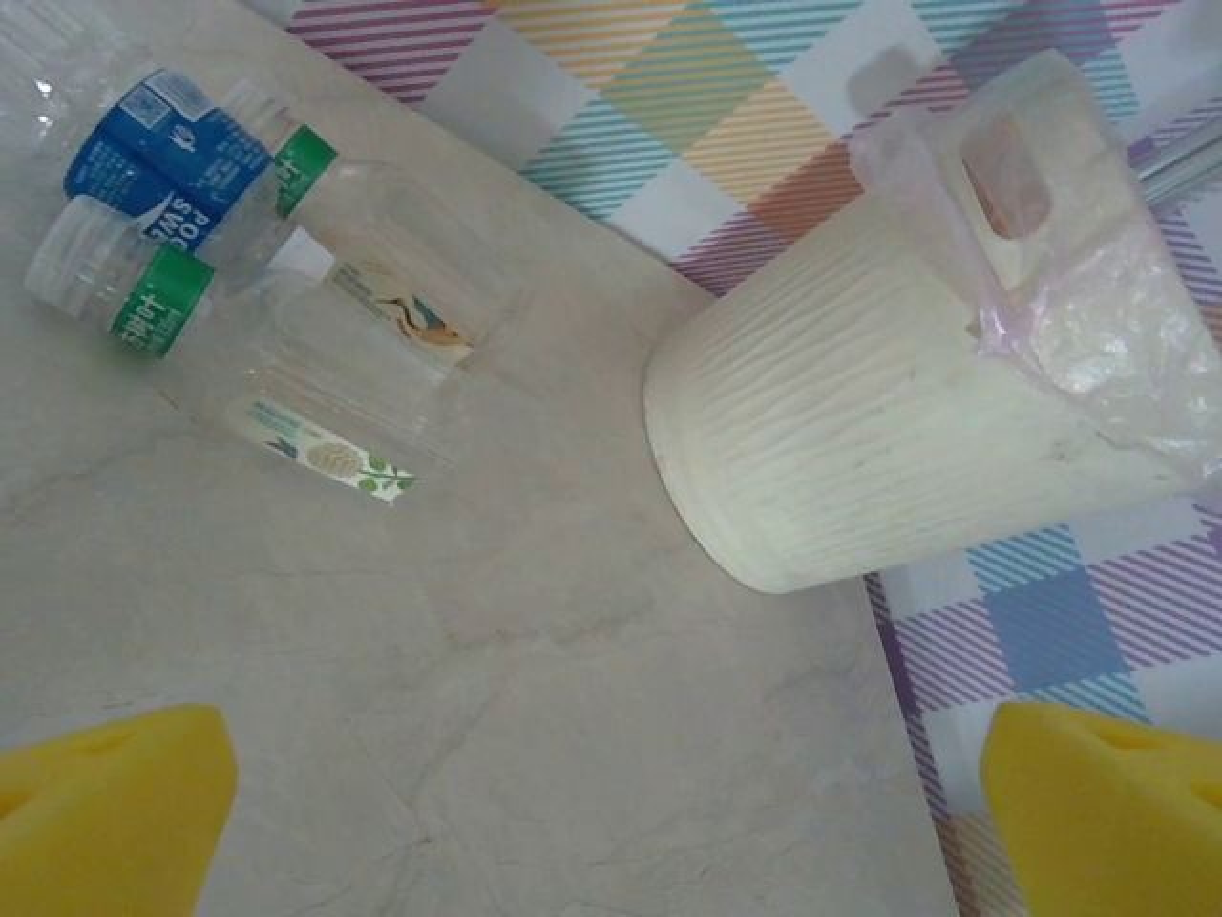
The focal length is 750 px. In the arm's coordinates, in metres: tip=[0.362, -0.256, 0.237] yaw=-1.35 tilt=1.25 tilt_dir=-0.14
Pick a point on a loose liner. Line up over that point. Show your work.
Loose liner: at (1127, 365)
Spot straight below the gripper: (58, 903)
Offset right in the picture ≈ 0.275 m
Offset up in the picture ≈ 0.209 m
Picture right, in the arm's axes = (cos(yaw), sin(yaw)) = (cos(-1.35), sin(-1.35)) = (0.219, -0.976)
Picture up, in the arm's axes = (-sin(yaw), cos(yaw)) = (0.976, 0.219)
Move = offset right · picture right + offset up · picture up = 0.275 · (0.219, -0.976) + 0.209 · (0.976, 0.219) = (0.264, -0.223) m
New position = tip + move = (0.362, -0.256) + (0.264, -0.223) = (0.626, -0.479) m
Distance to move = √(0.264² + (-0.223)²) = 0.346 m
Lined up to begin with (within 0.02 m)? 0.346 ≥ 0.02, so no
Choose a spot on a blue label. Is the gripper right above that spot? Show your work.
Blue label: at (163, 144)
Spot straight below the gripper: (58, 903)
Offset right in the picture ≈ -0.072 m (measured in the arm's xy plane; from this camera angle, the point appears right of the landing spot)
Offset up in the picture ≈ 0.223 m
Picture right, in the arm's axes = (cos(yaw), sin(yaw)) = (cos(-1.35), sin(-1.35)) = (0.219, -0.976)
Picture up, in the arm's axes = (-sin(yaw), cos(yaw)) = (0.976, 0.219)
Move = offset right · picture right + offset up · picture up = -0.072 · (0.219, -0.976) + 0.223 · (0.976, 0.219) = (0.202, 0.119) m
New position = tip + move = (0.362, -0.256) + (0.202, 0.119) = (0.564, -0.137) m
Distance to move = √(0.202² + 0.119²) = 0.234 m
Lined up (within 0.02 m)? 0.234 ≥ 0.02, so no
